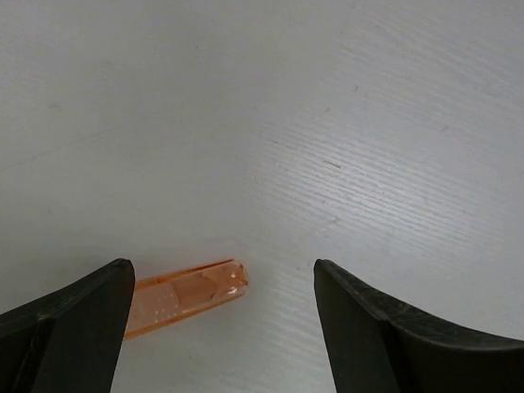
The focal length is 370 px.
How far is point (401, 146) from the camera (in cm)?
20.5
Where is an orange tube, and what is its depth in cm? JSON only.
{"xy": [169, 298], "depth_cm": 18.5}
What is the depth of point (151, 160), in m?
0.197
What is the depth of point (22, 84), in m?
0.194
